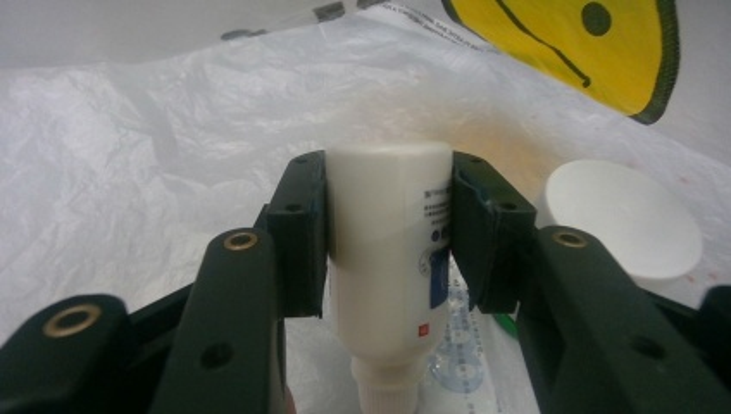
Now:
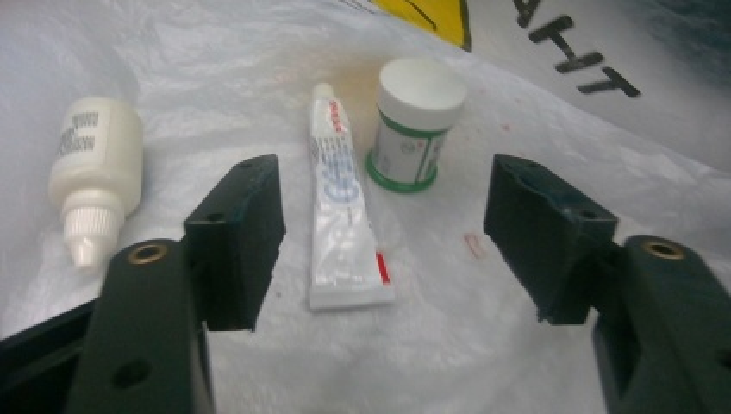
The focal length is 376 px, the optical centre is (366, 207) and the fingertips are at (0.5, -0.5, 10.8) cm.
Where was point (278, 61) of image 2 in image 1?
[355, 117]
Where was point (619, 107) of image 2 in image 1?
out of view
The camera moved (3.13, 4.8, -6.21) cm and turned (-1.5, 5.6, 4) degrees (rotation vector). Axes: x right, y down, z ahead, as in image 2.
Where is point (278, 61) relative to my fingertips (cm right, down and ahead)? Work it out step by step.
Match in image 1: (355, 117)
Lens distortion: small
Corrected for the turn = (355, 117) rotated by (1.5, -5.6, -4) degrees = (311, 108)
Parallax in y = 108 - 61 = 47 px
Pixels from centre = 108 - 207 = -99 px
Depth = (focal length · move down - pixels from centre · move ahead) / parallax = (376 · 4.8 - (-99) · (-6.21)) / 47 = (1804.8 - 614.79) / 47 = 1190.01 / 47 = 25.3 cm
Right of the camera ≈ -5.9 cm
Down from the camera ≈ -10.0 cm
From the fingertips = (right, down, depth) - fingertips = (-5.9, -10.0, 25.3) - (0.5, -0.5, 10.8) = (-6.4, -9.5, 14.5) cm
Is that point where the fingertips would close? no
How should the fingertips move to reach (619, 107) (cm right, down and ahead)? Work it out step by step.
Match in image 1: out of view, so can't triangulate
Depth by eye ≈ 15.9 cm
Right of the camera ≈ 10.9 cm
Down from the camera ≈ -4.3 cm
From the fingertips = (right, down, depth) - fingertips = (10.9, -4.3, 15.9) - (0.5, -0.5, 10.8) = (10.4, -3.8, 5.1) cm
Is that point where the fingertips would close? no
